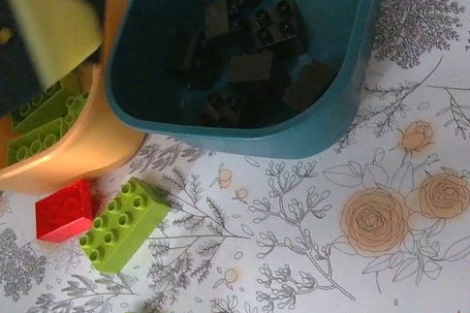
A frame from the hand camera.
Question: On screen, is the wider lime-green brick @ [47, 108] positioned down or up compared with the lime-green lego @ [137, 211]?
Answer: Up.

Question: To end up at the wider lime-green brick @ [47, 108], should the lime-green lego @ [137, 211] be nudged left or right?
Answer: Left.

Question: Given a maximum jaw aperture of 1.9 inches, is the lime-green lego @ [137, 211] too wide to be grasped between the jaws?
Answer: Nope.

